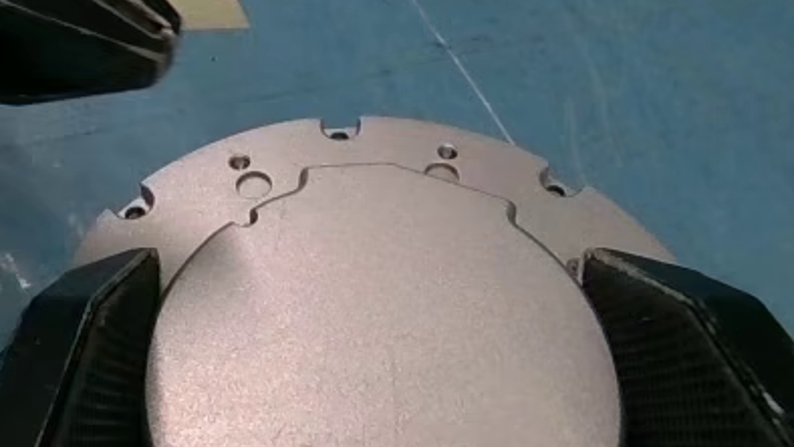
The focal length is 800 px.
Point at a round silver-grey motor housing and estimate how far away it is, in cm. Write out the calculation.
Location: (385, 409)
Endpoints: (147, 421), (618, 393)
Apparent span = sqrt((618 - 147)**2 + (421 - 393)**2) = 472 px
Physical span ~ 5.0 cm
Depth = focal length * physical span / apparent span = 800 * 5.0 / 472 = 8.5 cm
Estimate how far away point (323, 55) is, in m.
0.191
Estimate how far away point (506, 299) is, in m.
0.093
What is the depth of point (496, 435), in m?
0.082
